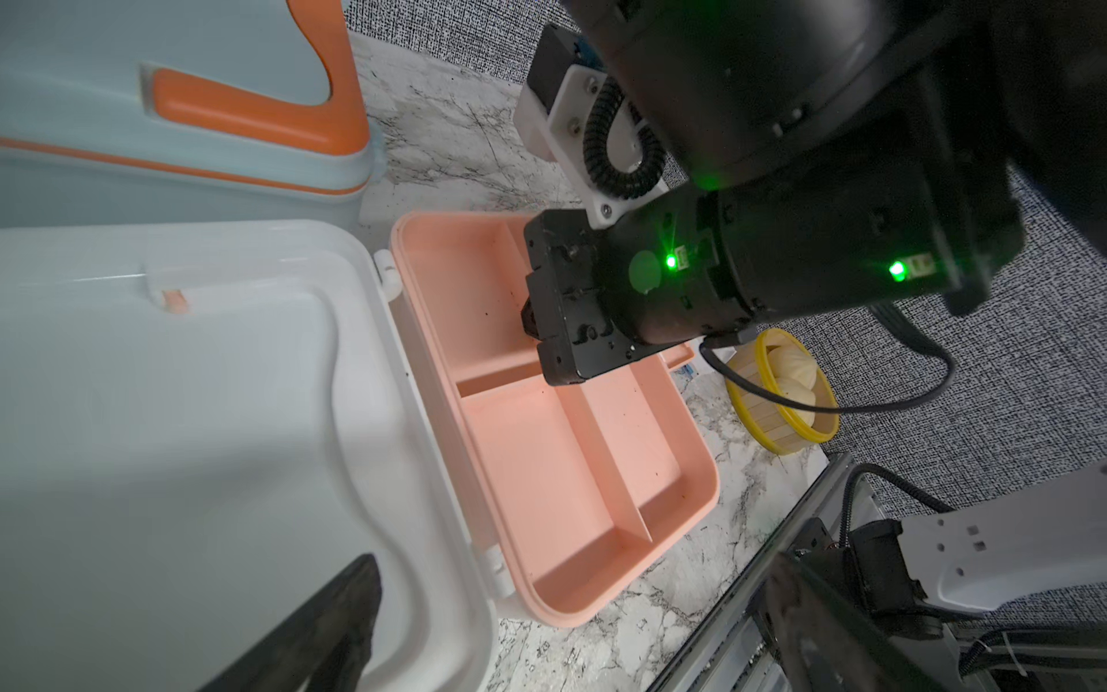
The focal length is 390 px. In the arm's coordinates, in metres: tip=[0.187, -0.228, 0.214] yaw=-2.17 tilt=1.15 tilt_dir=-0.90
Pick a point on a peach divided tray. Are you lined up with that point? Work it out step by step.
Peach divided tray: at (582, 467)
Going straight down, the gripper lands at: (445, 594)
Error right in the picture ≈ 0.090 m
Error up in the picture ≈ 0.074 m
Picture right, in the arm's axes = (cos(yaw), sin(yaw)) = (cos(-2.17), sin(-2.17)) = (-0.564, -0.826)
Picture up, in the arm's axes = (-sin(yaw), cos(yaw)) = (0.826, -0.564)
Move = error right × picture right + error up × picture up = 0.090 × (-0.564, -0.826) + 0.074 × (0.826, -0.564) = (0.010, -0.116) m
New position = tip + move = (0.187, -0.228) + (0.010, -0.116) = (0.197, -0.344) m
Distance to move = √(0.010² + (-0.116)²) = 0.116 m
Lined up (within 0.02 m)? 0.116 ≥ 0.02, so no
